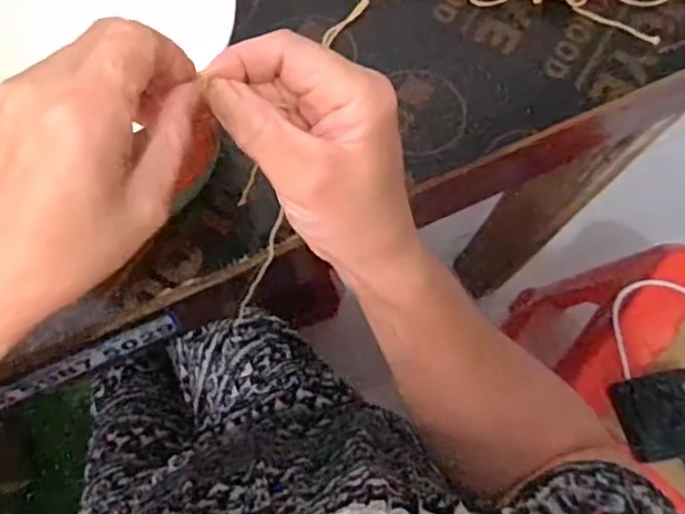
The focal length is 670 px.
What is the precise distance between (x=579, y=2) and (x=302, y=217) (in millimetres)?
300

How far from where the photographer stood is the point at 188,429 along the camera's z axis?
700mm

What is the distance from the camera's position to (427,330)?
34.3 centimetres

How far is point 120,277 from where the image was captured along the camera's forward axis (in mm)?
391

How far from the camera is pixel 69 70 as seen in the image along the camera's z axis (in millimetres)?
220

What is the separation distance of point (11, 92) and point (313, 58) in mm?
120

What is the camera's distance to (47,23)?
0.301m

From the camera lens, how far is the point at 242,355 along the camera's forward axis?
2.380 ft

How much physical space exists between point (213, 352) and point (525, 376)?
41.3 centimetres

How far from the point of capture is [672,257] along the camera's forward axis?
2.687 ft

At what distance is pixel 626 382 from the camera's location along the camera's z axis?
721 mm

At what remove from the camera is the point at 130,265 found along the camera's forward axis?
0.395 metres

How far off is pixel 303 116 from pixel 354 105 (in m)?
0.027

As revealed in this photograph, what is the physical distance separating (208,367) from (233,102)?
0.499m

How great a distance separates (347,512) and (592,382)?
19.42 inches

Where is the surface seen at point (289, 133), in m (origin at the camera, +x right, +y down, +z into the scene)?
(-0.022, -0.051, 0.272)

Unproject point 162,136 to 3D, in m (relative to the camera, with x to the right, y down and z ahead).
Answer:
(-0.070, -0.047, 0.250)

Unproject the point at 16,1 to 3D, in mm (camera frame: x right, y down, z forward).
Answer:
(-159, -124, 299)
